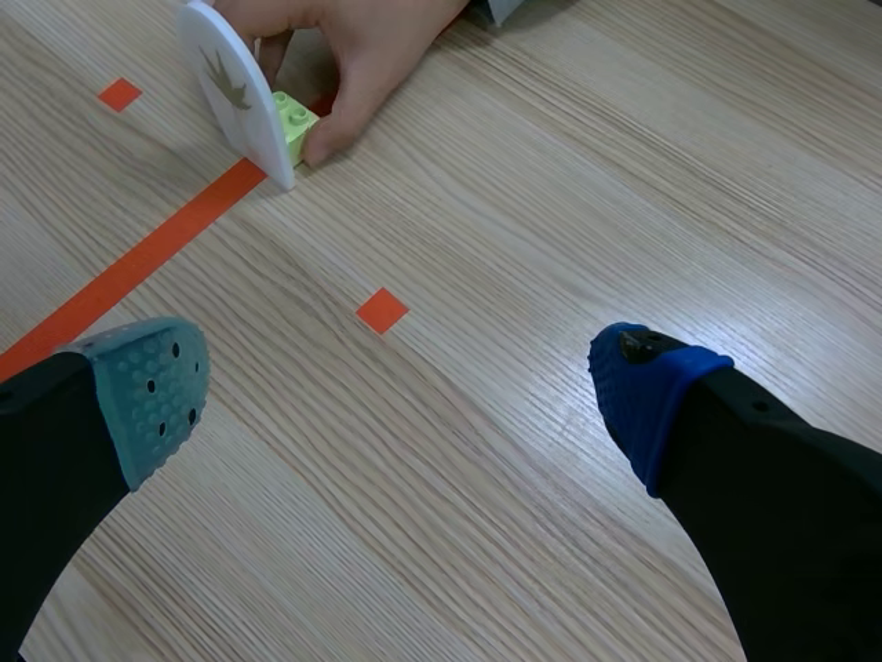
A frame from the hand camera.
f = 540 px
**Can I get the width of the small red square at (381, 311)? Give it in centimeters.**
1.9

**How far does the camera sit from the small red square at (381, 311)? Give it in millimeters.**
281

